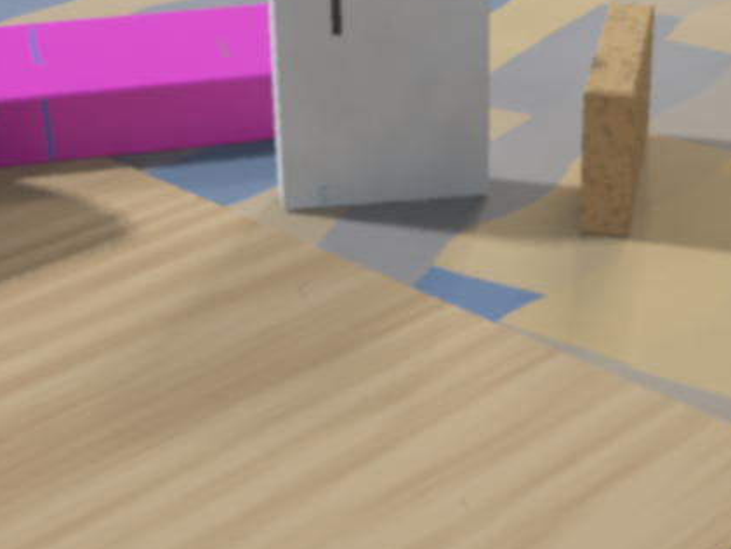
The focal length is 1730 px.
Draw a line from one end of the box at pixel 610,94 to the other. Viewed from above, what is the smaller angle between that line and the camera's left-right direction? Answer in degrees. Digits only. 78
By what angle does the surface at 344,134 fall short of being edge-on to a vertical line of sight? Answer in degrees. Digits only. 0
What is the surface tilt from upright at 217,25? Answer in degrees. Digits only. 90
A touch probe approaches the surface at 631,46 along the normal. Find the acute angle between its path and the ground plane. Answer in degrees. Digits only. 90
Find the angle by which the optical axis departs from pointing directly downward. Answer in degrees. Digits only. 64
